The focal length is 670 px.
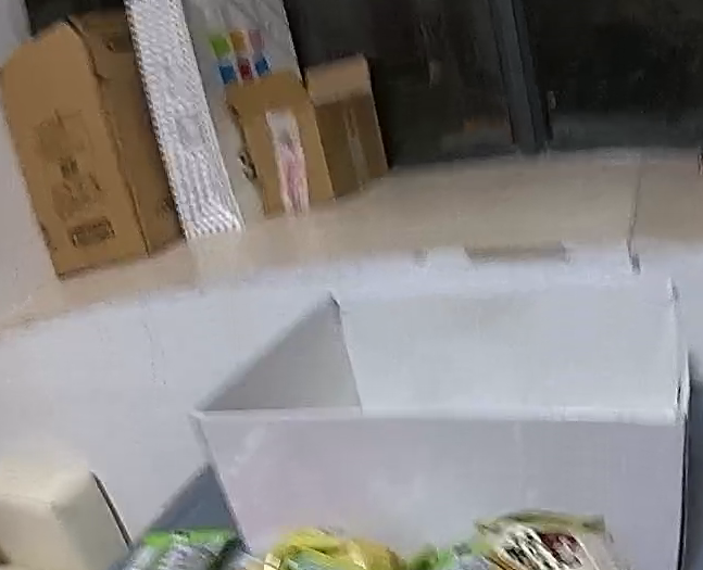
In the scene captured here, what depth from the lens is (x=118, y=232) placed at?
99.3 cm

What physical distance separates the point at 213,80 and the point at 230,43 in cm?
9.3

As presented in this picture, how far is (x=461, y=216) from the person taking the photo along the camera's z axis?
2.394ft

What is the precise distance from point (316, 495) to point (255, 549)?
0.272ft

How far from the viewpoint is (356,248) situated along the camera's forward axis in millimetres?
687

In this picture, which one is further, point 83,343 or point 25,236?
point 25,236

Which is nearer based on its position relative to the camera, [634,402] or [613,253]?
[634,402]

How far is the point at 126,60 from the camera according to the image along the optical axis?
0.945 metres

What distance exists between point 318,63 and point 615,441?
1.038 meters

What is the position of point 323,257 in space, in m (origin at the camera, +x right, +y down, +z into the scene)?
(-0.028, -0.028, 0.678)

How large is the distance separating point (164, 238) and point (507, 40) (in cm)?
61.4

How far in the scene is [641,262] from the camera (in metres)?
0.520

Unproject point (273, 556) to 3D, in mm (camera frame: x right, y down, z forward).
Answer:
(-44, 143, 336)

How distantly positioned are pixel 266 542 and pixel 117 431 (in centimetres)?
52.5

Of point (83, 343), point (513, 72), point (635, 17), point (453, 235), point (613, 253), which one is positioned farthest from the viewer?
point (513, 72)

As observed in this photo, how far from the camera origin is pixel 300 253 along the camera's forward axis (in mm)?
722

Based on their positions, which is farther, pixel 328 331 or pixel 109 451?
pixel 109 451

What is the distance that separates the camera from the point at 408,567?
34.7 cm

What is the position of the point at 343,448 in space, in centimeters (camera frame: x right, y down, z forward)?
(-0.4, 9.0, 36.0)

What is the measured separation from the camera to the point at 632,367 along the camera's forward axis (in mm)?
481

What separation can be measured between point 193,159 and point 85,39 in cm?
25.8

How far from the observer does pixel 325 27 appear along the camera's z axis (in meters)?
1.161

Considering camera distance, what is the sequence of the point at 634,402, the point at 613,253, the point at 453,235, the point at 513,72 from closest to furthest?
the point at 634,402 → the point at 613,253 → the point at 453,235 → the point at 513,72
